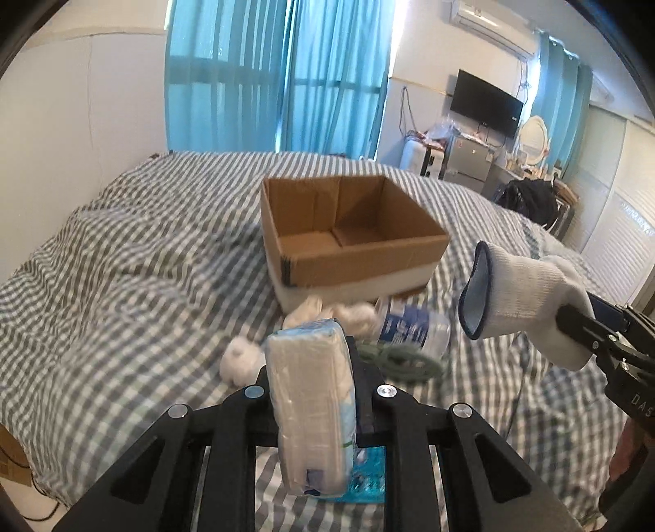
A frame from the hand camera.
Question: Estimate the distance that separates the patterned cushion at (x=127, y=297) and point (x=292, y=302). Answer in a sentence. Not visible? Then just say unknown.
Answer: unknown

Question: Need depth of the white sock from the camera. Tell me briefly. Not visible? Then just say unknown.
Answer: 0.113 meters or so.

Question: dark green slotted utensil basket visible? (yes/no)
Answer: No

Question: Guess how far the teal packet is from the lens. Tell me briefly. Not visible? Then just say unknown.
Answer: Around 0.164 meters.

